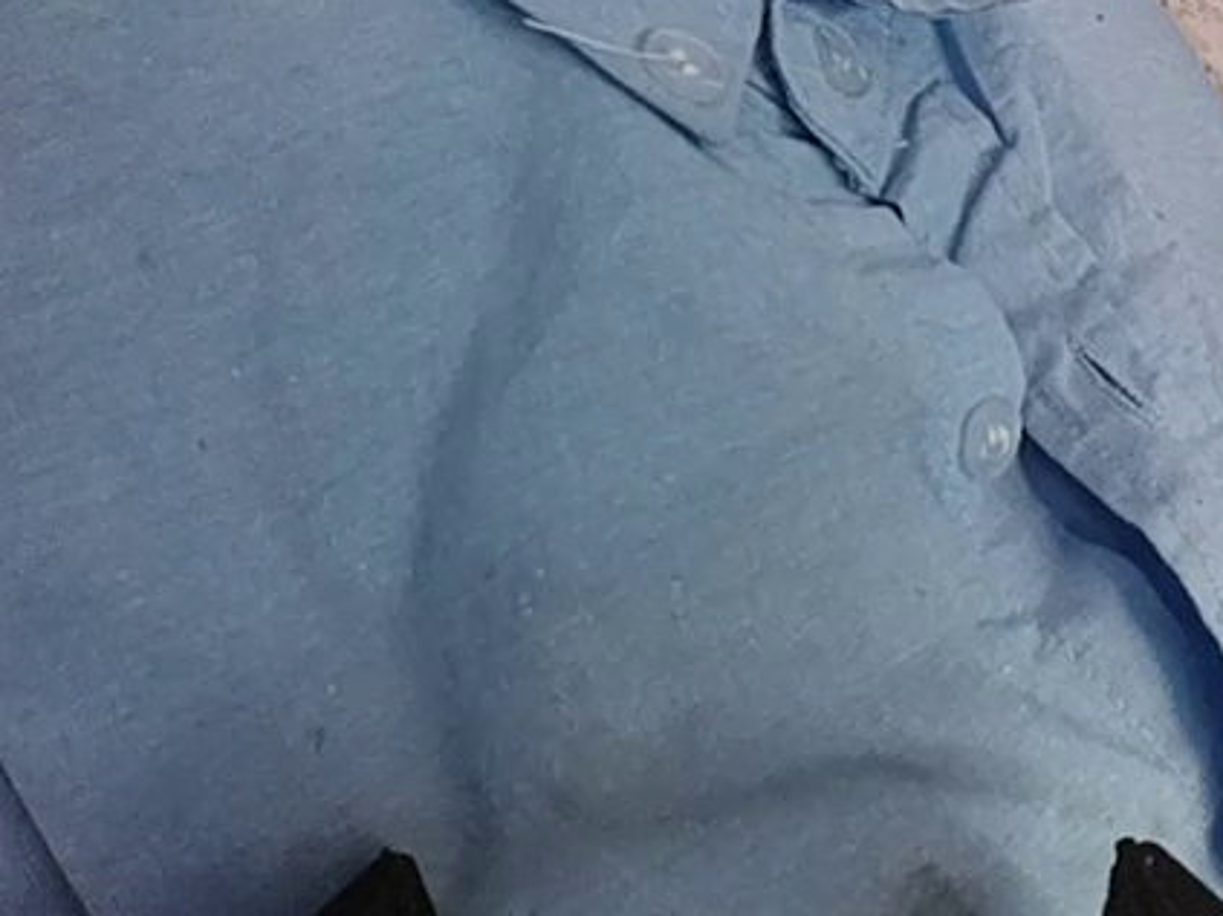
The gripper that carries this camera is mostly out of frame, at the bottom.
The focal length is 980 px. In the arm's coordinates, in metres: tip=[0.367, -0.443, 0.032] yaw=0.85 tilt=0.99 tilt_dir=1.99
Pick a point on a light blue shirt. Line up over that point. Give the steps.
Light blue shirt: pixel (556, 339)
Where the gripper would land: (724, 905)
Gap right in the image ≈ -0.024 m
Gap up in the image ≈ 0.063 m
Image right, in the arm's axes = (cos(yaw), sin(yaw)) = (cos(0.85), sin(0.85)) = (0.660, 0.751)
Image up, in the arm's axes = (-sin(yaw), cos(yaw)) = (-0.751, 0.660)
Move = gap right * image right + gap up * image up = -0.024 * (0.660, 0.751) + 0.063 * (-0.751, 0.660) = (-0.063, 0.024) m
New position = tip + move = (0.367, -0.443) + (-0.063, 0.024) = (0.304, -0.419) m
Length of the move = sqrt((-0.063)^2 + 0.024^2) = 0.067 m
Already lined up (within 0.02 m)? 0.067 >= 0.02, so no
